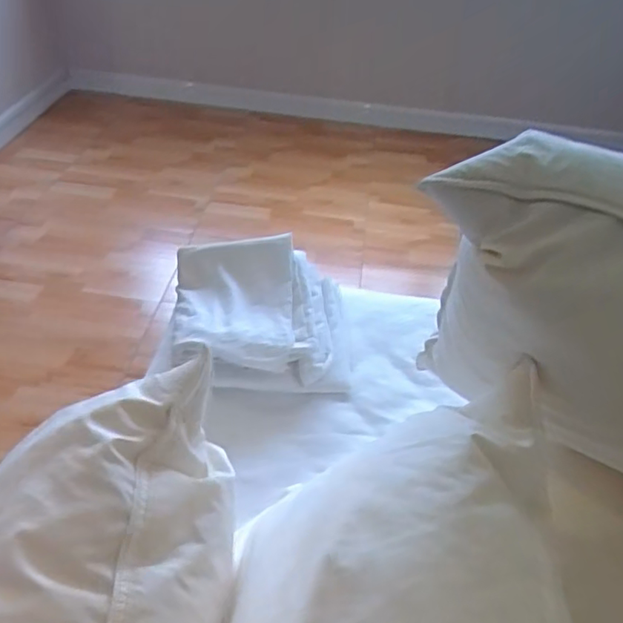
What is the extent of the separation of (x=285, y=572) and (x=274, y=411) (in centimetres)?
46.6

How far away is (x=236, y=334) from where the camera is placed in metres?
0.833

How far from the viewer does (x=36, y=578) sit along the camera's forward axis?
33.7cm

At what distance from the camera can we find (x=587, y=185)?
17.02 inches

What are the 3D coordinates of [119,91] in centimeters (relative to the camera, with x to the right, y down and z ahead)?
(-80.3, -91.8, 243.7)

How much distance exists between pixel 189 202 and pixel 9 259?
0.619 metres

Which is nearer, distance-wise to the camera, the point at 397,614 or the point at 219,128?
the point at 397,614

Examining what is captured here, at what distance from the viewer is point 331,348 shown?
90.0cm

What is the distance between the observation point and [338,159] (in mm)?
2565

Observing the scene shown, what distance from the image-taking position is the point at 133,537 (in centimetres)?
35.6

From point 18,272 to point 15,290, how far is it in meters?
0.088

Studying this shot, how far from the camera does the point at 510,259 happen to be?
0.424 meters

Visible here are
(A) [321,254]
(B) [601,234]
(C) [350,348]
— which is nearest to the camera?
(B) [601,234]

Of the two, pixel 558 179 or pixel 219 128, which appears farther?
pixel 219 128

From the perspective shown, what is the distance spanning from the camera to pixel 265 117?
2.820 metres

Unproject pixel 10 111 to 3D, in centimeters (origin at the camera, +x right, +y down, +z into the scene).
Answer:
(-128.6, -85.3, 249.1)

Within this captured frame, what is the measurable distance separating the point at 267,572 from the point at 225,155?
2.249 metres

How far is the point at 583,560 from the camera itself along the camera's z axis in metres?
0.496

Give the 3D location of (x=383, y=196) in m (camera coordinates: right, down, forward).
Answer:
(0.295, -0.467, 2.380)

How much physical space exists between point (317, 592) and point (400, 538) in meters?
0.060

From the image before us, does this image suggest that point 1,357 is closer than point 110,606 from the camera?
No

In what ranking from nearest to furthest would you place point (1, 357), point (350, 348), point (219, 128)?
point (350, 348), point (1, 357), point (219, 128)

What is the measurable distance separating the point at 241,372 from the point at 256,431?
84mm
